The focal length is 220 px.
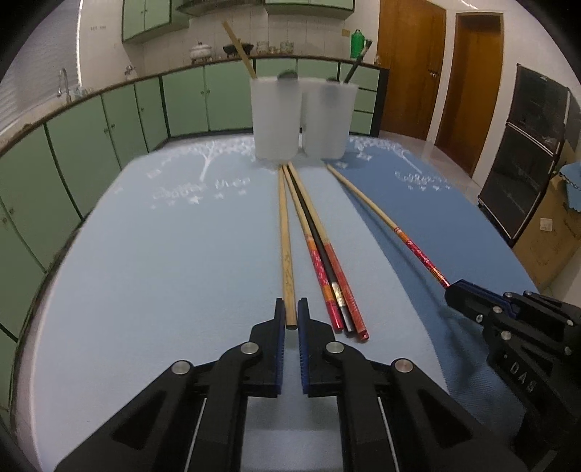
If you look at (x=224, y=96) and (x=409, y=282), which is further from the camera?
(x=224, y=96)

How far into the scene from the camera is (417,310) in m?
0.15

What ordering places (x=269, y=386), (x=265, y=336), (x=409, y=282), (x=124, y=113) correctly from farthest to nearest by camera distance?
(x=124, y=113), (x=409, y=282), (x=265, y=336), (x=269, y=386)

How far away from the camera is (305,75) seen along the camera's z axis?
1508 millimetres

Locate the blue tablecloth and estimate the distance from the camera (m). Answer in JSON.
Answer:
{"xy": [163, 272], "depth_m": 0.166}

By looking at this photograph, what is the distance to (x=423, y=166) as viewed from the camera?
34.1 cm

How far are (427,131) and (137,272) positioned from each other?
3242 millimetres

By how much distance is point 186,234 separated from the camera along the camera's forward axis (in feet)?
0.65

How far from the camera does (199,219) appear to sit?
214 millimetres

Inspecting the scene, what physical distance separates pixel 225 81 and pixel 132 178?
188.0 centimetres

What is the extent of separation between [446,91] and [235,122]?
252.2 cm

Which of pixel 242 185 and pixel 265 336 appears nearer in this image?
pixel 265 336

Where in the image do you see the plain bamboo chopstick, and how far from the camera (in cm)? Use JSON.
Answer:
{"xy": [284, 236], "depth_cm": 19.0}

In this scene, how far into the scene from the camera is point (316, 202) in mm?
237

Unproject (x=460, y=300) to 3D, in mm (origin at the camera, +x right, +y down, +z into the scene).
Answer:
(121, 38, 122)

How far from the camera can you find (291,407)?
4.07 inches

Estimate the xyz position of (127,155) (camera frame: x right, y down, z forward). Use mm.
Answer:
(-1255, -701, 1269)

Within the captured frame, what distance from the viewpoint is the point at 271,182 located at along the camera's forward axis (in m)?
0.26

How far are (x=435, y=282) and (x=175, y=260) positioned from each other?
0.752 feet
